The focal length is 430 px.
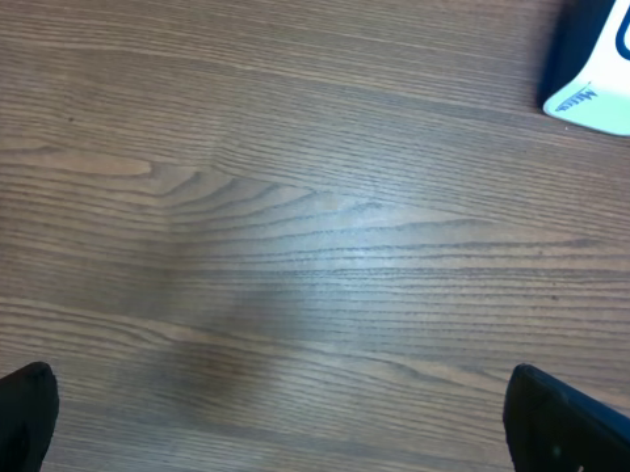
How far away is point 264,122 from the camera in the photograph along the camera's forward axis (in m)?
0.35

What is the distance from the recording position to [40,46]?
32.5cm

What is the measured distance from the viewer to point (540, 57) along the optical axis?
38.2 cm

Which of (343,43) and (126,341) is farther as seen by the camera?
(343,43)

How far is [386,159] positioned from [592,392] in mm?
257

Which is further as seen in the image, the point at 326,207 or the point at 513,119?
the point at 513,119

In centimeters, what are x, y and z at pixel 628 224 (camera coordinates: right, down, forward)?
(26.3, -0.9, 38.2)

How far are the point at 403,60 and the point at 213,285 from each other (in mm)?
244

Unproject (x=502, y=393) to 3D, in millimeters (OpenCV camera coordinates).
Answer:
(39, 33, 93)

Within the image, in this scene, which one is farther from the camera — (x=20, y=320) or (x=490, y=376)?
(x=490, y=376)

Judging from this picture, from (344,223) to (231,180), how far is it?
3.84 inches

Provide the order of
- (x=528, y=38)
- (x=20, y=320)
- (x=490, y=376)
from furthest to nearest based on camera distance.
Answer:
(x=528, y=38) → (x=490, y=376) → (x=20, y=320)

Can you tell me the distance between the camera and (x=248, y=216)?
1.114 feet

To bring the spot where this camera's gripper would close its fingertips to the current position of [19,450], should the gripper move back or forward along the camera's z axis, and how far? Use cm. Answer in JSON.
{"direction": "back", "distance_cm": 1.7}

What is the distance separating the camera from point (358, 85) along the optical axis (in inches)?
14.12

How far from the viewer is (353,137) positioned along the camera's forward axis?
355 millimetres

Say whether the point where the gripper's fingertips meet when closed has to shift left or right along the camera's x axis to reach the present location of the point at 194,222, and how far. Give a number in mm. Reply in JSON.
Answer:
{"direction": "left", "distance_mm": 87}

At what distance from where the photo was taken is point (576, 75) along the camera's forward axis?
0.33 meters

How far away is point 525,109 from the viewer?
0.38 metres

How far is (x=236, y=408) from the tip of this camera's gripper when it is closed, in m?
0.26

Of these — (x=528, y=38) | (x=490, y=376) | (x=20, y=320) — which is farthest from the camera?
(x=528, y=38)

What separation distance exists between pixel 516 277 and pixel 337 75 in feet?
0.73

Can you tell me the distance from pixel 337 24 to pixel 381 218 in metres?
0.17

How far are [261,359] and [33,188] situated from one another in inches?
8.93

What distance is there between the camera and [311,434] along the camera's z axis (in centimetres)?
33.6

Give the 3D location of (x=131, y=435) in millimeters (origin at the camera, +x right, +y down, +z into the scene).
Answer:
(-142, 156, 317)

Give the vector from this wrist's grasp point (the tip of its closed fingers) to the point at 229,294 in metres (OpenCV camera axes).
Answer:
(-0.059, 0.012, 0.239)
